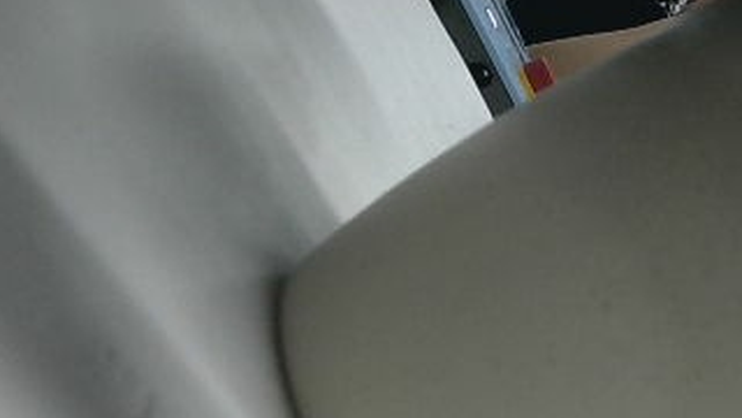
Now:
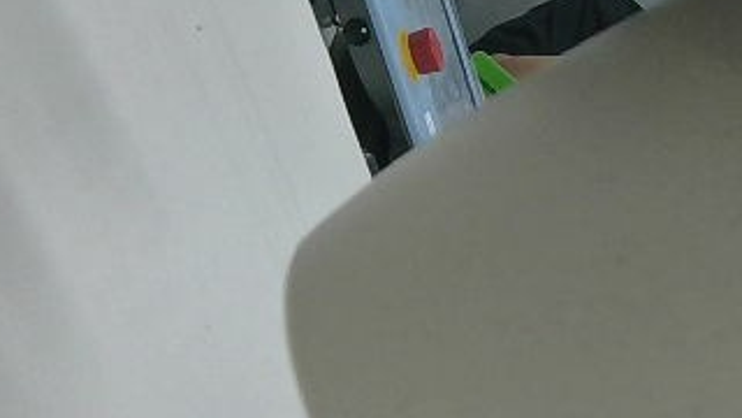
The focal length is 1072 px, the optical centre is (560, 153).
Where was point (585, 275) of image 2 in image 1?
out of view
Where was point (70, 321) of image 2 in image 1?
out of view
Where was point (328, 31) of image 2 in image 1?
hidden
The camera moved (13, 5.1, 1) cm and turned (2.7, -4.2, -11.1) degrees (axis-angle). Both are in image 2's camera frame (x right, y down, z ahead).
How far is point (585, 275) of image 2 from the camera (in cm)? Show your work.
In image 1: out of view, so can't triangulate
Estimated depth ≈ 11.9 cm
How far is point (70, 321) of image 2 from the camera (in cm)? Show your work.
In image 1: out of view, so can't triangulate
Estimated depth ≈ 29.6 cm
